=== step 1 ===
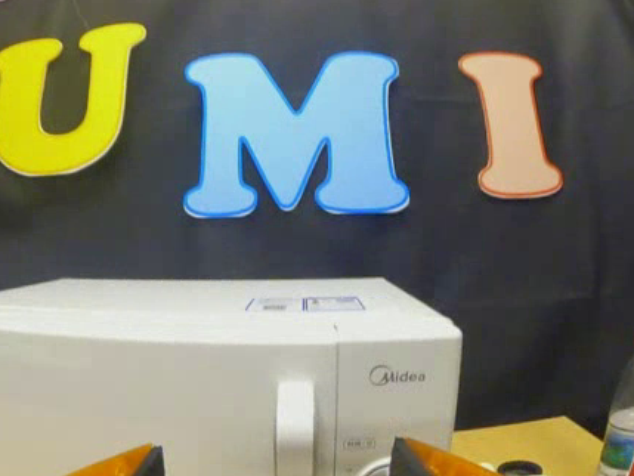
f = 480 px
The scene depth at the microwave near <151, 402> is 10 inches.
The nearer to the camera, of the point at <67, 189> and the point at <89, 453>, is the point at <89, 453>.
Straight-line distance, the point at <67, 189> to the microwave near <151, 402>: 23 inches.
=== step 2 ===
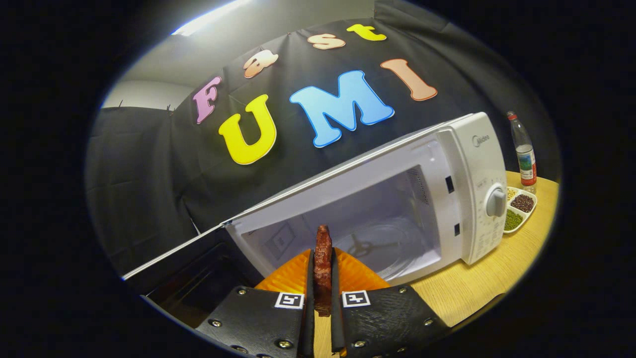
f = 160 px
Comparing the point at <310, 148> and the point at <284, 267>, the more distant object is the point at <310, 148>.
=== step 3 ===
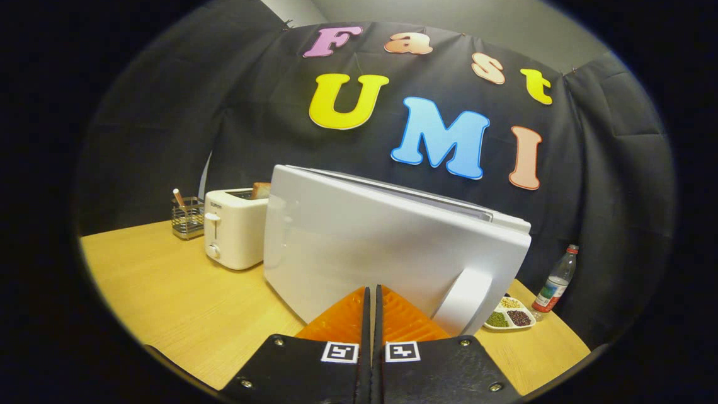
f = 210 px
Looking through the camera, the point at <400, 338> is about 3 inches away.
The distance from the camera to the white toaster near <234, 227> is 13 inches.
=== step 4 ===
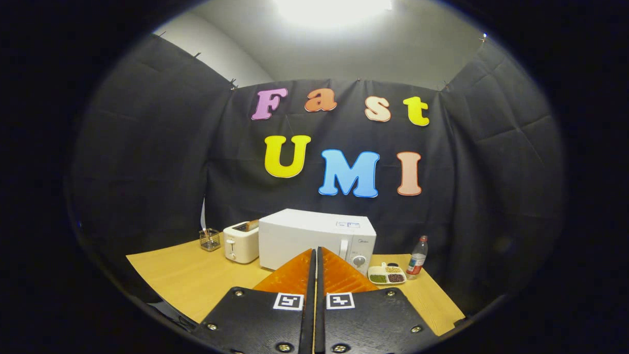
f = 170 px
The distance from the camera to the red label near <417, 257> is 18 inches.
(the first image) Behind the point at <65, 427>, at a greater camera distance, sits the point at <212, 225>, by 18 inches.
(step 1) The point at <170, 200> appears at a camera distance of 28 inches.
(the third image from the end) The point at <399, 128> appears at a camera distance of 20 inches.
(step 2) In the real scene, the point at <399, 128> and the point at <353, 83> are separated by 11 inches, point to point.
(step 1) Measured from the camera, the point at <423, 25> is 30 inches away.
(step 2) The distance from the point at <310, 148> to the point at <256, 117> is 12 inches.
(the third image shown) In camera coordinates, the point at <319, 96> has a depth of 29 inches.
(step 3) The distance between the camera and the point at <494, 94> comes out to 24 inches.
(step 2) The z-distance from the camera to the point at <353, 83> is 21 inches.
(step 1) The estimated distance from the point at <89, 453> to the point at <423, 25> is 33 inches.
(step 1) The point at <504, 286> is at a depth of 28 inches.
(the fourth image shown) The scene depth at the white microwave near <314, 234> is 20 inches.
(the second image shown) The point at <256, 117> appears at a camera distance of 24 inches.
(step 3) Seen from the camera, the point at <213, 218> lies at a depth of 13 inches.
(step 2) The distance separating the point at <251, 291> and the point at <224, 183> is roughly 29 inches.
